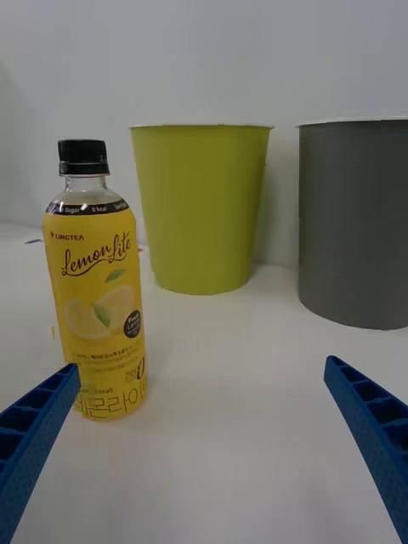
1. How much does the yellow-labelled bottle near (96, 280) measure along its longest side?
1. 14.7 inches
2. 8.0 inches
2. 8.0 inches
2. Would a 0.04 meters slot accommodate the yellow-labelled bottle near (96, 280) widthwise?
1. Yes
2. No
2. No
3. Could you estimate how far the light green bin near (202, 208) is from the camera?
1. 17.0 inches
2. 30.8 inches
1. 17.0 inches
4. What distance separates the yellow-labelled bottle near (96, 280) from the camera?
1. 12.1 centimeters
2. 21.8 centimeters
2. 21.8 centimeters
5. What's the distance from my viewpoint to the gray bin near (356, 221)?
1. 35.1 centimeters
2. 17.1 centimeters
1. 35.1 centimeters
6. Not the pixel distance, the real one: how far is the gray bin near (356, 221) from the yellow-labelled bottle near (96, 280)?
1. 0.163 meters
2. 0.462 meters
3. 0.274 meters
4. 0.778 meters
3. 0.274 meters
